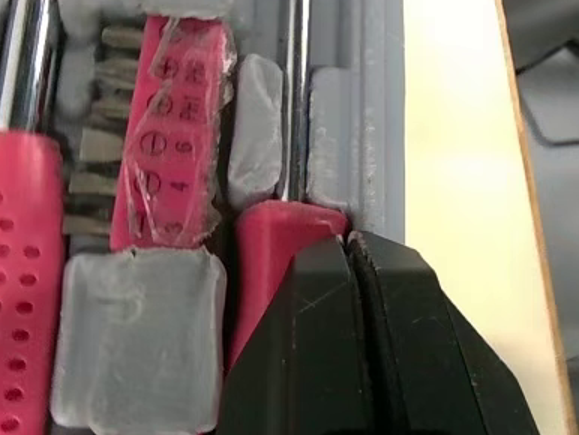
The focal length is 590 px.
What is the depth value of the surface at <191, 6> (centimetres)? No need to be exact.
11 centimetres
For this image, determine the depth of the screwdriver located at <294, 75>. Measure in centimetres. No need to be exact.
12 centimetres
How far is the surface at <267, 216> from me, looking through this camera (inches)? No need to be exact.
4 inches
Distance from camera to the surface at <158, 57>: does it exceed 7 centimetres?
yes
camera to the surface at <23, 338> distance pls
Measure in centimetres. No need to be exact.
10 centimetres
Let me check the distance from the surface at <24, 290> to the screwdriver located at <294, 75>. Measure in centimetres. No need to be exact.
6 centimetres
